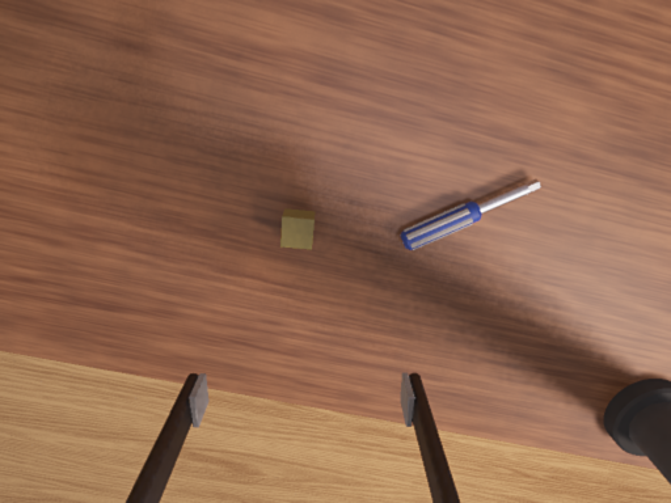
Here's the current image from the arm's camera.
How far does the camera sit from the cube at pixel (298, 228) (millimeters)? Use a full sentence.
The cube at pixel (298, 228) lies at roughly 369 mm from the camera.
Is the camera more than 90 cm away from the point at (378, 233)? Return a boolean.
false
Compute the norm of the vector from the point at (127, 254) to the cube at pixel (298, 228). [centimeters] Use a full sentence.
A string stretched from the point at (127, 254) to the cube at pixel (298, 228) would measure 16.4 cm.
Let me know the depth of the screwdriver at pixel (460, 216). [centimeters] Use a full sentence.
From the lens, the screwdriver at pixel (460, 216) is about 37.8 cm away.
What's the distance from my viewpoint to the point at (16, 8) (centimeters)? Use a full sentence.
The z-distance from the camera to the point at (16, 8) is 33.1 cm.
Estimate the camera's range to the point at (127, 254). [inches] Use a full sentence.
From the lens, the point at (127, 254) is about 15.8 in away.
